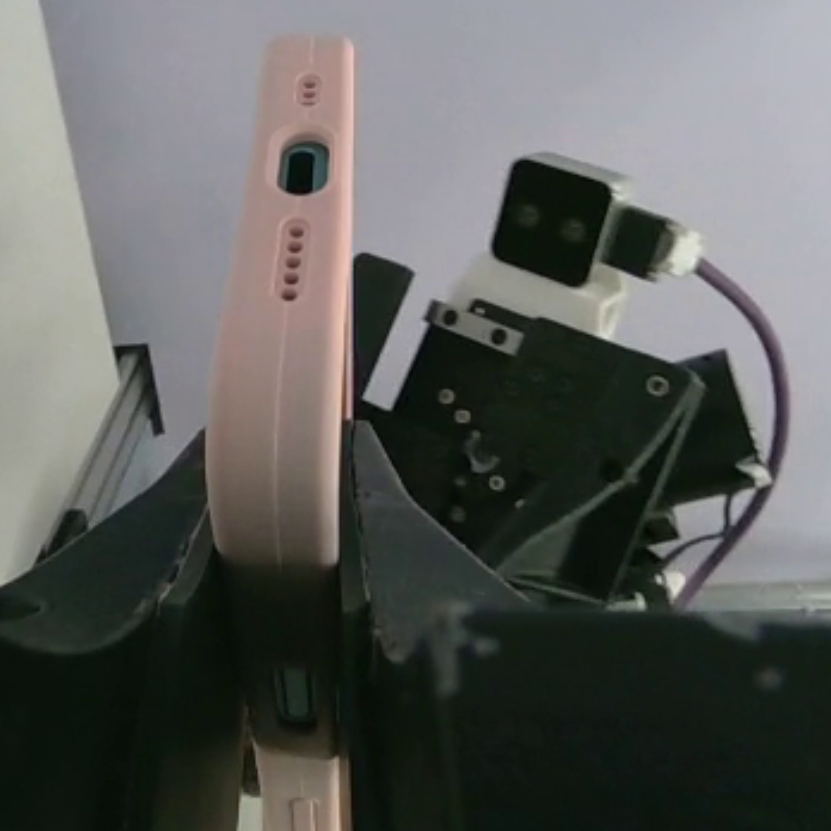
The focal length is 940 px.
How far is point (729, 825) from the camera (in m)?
0.03
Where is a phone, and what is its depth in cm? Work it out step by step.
Location: (280, 352)
Endpoints: (206, 461), (339, 462)
Apparent size = sqrt((339 - 206)^2 + (462 - 461)^2) = 133 px
True size ≈ 1.2 cm
Depth = focal length * true size / apparent size = 940 * 1.2 / 133 = 8.5 cm
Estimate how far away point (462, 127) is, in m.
0.72
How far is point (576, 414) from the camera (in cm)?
29.5
